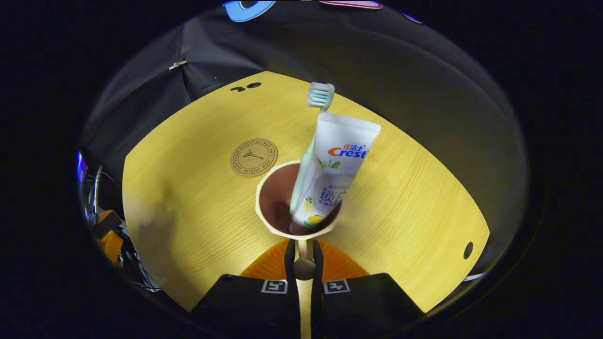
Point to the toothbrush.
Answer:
(320, 94)

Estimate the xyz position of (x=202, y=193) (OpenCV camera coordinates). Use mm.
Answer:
(-176, 40, 223)

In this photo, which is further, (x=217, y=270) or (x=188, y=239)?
(x=188, y=239)

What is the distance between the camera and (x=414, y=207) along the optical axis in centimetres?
20.0

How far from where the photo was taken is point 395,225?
18.8 centimetres

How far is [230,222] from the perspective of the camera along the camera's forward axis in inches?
7.78

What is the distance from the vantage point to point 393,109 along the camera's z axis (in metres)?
0.284

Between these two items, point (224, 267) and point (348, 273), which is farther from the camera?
point (224, 267)

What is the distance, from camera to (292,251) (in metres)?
0.113

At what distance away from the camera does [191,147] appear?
0.284 m

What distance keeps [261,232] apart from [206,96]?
602 millimetres

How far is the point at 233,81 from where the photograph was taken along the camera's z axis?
0.606 meters

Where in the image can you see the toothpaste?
(335, 160)

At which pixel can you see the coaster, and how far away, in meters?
(254, 157), 0.261 meters

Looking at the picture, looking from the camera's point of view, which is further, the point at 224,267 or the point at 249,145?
the point at 249,145

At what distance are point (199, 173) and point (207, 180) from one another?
0.110 feet

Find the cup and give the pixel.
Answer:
(276, 197)

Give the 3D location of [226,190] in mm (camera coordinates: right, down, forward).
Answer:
(-125, 33, 226)

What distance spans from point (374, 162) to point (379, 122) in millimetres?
146

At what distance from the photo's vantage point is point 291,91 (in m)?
0.393

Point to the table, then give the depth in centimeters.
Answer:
[188,188], 22.8 centimeters
